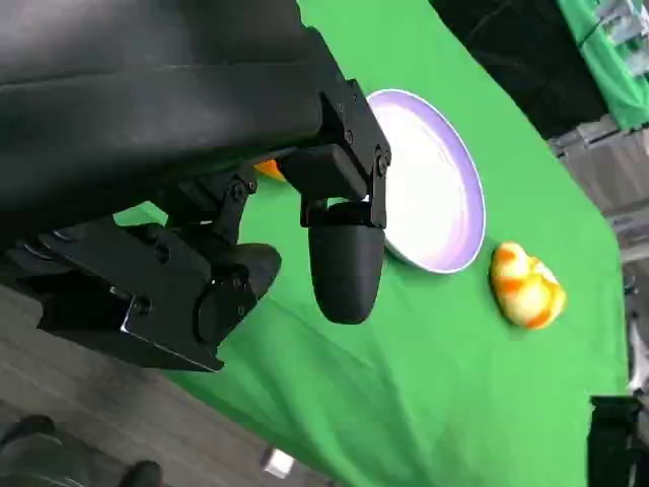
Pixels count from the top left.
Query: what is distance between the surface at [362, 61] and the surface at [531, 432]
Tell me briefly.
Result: The distance from the surface at [362, 61] to the surface at [531, 432] is 452 mm.
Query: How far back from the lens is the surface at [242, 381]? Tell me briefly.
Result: The surface at [242, 381] sits 256 mm from the camera.
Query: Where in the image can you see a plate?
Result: [469, 217]
